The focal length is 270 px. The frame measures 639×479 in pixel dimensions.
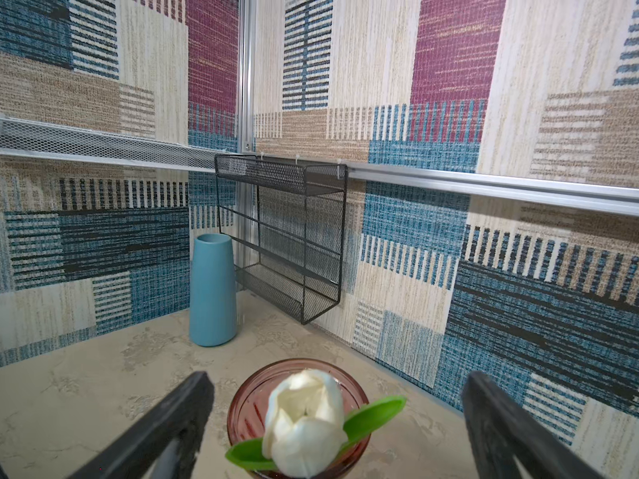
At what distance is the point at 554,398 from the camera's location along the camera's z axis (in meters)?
0.40

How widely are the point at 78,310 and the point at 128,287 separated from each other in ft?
0.32

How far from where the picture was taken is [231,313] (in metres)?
0.60

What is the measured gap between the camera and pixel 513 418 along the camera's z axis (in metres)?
0.07

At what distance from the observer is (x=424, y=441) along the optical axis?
41.2cm

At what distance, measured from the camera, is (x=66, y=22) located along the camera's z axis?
1.732 ft

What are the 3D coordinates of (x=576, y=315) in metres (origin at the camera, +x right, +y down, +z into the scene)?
(0.381, 0.105, 0.373)

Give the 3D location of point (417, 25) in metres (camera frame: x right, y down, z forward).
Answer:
(0.172, -0.351, 0.457)

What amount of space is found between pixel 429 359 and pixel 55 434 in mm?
600

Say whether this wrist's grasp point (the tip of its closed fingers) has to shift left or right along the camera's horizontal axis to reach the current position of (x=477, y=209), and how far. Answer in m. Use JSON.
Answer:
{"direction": "right", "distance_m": 0.266}

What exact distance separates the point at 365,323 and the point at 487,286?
0.28 metres

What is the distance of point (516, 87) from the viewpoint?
1.243 feet

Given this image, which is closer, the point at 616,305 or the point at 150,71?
the point at 616,305

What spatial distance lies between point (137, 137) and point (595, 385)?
932 millimetres

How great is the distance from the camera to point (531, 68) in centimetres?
36.5

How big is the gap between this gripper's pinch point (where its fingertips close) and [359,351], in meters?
0.59

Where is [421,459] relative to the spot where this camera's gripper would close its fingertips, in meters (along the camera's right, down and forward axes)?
(0.144, 0.250, 0.292)

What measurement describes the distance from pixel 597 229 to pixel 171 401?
50.6 cm

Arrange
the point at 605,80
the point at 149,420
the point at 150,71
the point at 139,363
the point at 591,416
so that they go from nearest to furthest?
the point at 149,420
the point at 605,80
the point at 591,416
the point at 139,363
the point at 150,71

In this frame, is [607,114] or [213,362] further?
[213,362]

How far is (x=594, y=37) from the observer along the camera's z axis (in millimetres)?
318

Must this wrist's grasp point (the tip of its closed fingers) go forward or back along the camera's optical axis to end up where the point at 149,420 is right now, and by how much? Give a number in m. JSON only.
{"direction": "back", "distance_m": 0.021}

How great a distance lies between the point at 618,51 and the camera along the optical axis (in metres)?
0.31

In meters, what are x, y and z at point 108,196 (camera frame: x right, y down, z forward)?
(-0.465, -0.090, 0.631)

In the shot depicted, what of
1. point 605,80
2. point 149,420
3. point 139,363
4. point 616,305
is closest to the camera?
point 149,420

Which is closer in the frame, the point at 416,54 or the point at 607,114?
the point at 607,114

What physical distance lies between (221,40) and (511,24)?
26.60 inches
